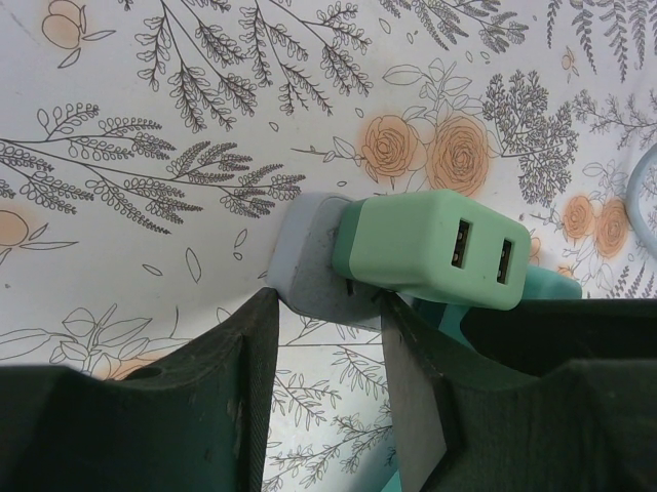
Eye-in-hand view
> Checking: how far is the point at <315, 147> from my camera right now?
approximately 15.9 cm
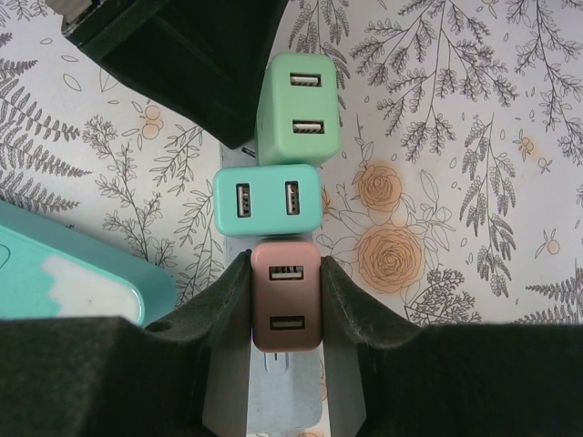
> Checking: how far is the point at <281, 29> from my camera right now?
approximately 20.9 cm
